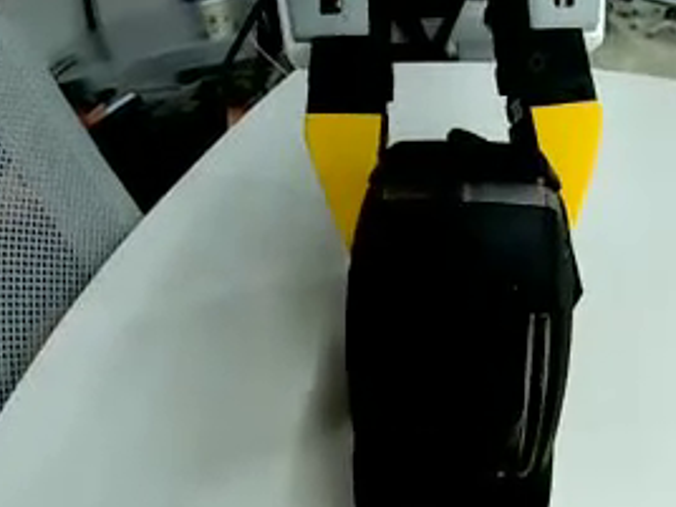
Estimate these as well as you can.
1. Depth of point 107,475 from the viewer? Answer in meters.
Measured from the camera, point 107,475 is 0.157 meters away.
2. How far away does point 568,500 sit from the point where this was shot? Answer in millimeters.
Point 568,500 is at a depth of 126 millimeters.
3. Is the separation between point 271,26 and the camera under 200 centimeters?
Yes
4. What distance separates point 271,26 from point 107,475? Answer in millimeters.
The vector from point 271,26 to point 107,475 has a length of 1004 millimeters.
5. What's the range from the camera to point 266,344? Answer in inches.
Looking through the camera, point 266,344 is about 7.9 inches away.
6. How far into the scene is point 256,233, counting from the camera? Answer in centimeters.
The camera is separated from point 256,233 by 26.8 centimeters.
